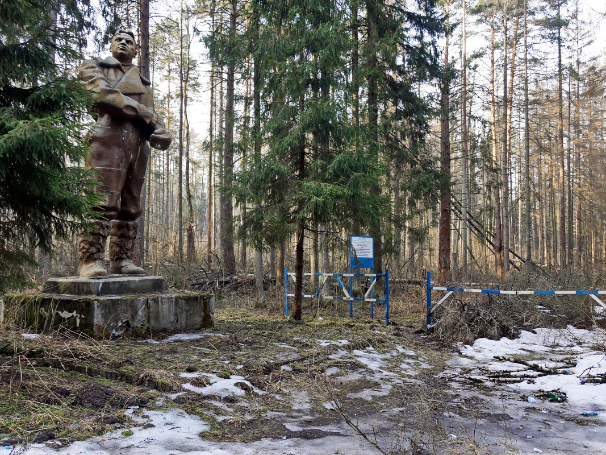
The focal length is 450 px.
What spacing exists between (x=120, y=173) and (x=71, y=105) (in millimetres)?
2873

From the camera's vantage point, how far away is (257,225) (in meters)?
8.27

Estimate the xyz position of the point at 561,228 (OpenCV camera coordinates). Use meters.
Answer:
(12.66, 0.07, 22.18)

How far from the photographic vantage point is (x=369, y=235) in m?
11.8

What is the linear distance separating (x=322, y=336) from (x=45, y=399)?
440 centimetres

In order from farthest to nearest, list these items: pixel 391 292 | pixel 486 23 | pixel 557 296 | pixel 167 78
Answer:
pixel 167 78 → pixel 486 23 → pixel 391 292 → pixel 557 296

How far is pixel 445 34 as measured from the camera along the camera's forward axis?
1406 centimetres

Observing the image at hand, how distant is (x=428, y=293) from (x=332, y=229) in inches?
86.7

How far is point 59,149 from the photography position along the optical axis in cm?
319

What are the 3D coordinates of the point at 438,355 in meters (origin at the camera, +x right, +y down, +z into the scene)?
(2.03, 1.91, 6.79)

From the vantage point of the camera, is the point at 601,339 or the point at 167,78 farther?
the point at 167,78

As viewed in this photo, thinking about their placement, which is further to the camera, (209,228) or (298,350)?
(209,228)

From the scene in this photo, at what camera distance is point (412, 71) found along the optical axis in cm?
1366

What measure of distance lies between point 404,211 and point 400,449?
36.9 ft

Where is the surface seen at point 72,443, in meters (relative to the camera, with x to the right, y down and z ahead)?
(-1.38, 1.30, 2.70)

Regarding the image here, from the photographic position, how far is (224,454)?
276 centimetres

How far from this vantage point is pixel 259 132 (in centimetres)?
902

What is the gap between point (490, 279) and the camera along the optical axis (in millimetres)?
14323

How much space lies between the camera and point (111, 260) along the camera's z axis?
22.3ft

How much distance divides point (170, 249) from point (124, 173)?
53.5 ft

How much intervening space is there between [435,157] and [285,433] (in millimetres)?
11876

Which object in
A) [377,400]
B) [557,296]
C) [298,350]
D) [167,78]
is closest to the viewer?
[377,400]

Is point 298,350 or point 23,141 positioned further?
point 298,350
